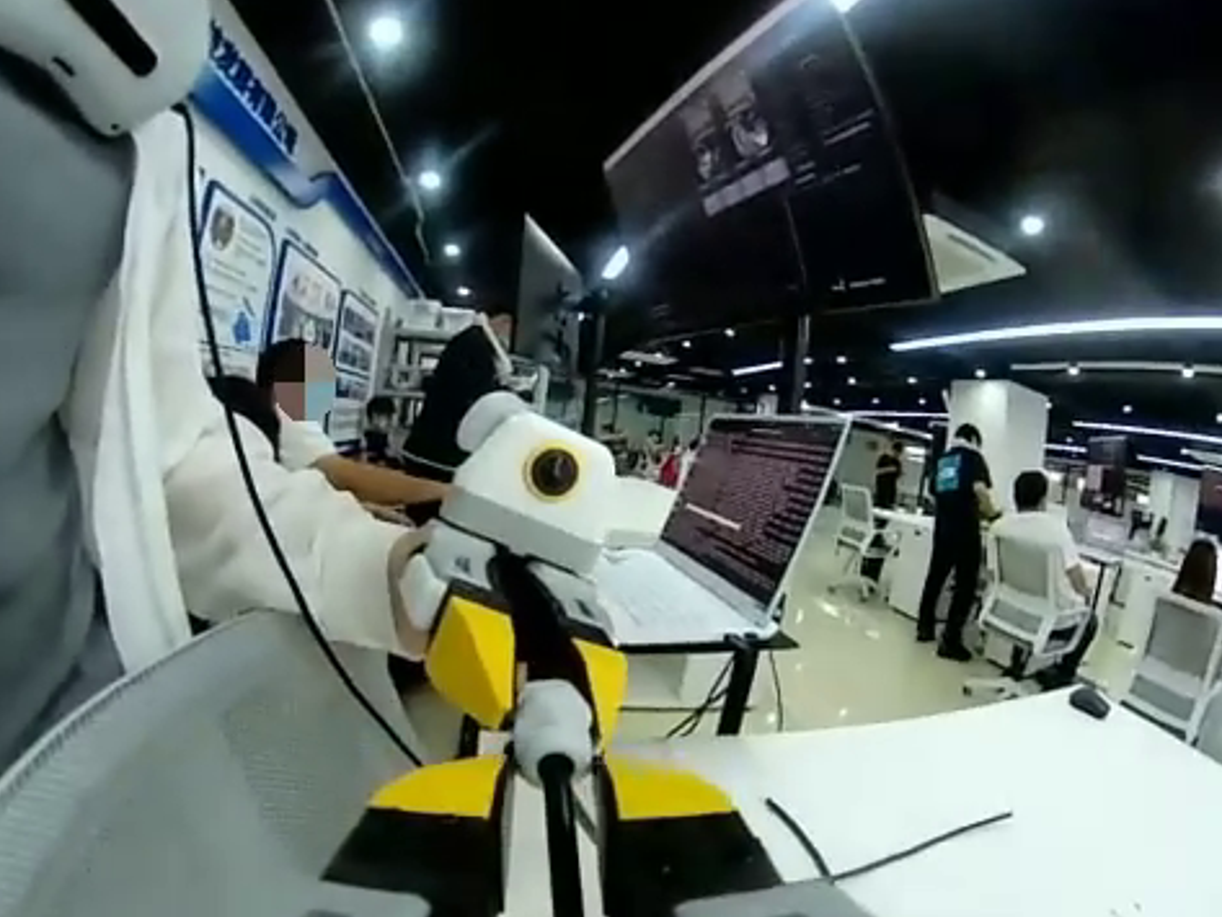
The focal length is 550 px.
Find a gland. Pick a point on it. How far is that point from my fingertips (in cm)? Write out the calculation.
Where the fingertips would meet: at (582, 771), depth ≈ 12.5 cm
Gland: at (551, 727), depth ≈ 12.5 cm
Forward = object depth − fingertip depth = 12.5 − 12.5 = 0.0 cm
Right of the fingertips ≈ -0.8 cm
Down from the fingertips ≈ -1.2 cm
Total distance = √(forward² + right² + down²) = √(0.0² + (-0.8)² + (-1.2)²) = 1.4 cm
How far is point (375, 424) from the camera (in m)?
3.734
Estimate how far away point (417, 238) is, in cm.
364.8
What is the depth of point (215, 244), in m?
1.563
